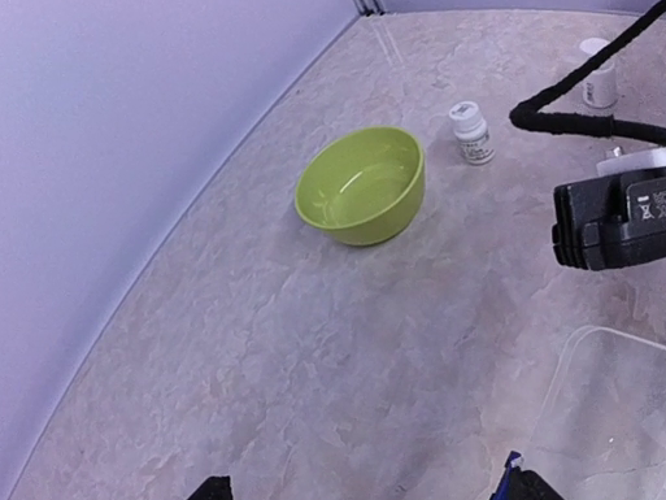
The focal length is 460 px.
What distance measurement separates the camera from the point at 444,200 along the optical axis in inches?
14.73

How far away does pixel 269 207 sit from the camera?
0.481m

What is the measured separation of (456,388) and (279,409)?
5.27 inches

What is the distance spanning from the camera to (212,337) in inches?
16.06

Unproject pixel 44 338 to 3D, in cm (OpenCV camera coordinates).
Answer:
(-35.4, 10.3, 47.9)

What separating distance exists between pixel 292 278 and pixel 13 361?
368 millimetres

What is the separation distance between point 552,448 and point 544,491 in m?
0.186

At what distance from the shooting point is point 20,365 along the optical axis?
1.499 feet

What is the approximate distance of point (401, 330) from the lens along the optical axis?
1.057 feet

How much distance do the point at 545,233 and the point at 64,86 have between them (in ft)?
1.656

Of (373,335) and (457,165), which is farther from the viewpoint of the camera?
(457,165)

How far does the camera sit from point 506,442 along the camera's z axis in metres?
0.241

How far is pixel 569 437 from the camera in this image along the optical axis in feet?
0.738

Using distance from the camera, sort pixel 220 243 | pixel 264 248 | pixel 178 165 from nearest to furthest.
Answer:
pixel 264 248
pixel 220 243
pixel 178 165

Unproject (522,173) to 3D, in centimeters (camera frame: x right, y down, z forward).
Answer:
(15.5, -6.4, 35.2)

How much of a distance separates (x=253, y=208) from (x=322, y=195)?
11.9 centimetres

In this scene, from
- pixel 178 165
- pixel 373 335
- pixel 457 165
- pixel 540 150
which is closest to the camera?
pixel 373 335

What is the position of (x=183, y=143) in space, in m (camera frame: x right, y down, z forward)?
(-0.196, -0.140, 0.572)

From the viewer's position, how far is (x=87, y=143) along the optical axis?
0.474 metres

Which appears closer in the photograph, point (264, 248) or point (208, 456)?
point (208, 456)

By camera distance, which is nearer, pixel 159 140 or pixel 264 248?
pixel 264 248

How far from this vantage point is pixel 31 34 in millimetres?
385

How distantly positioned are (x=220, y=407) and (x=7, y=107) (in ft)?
1.254
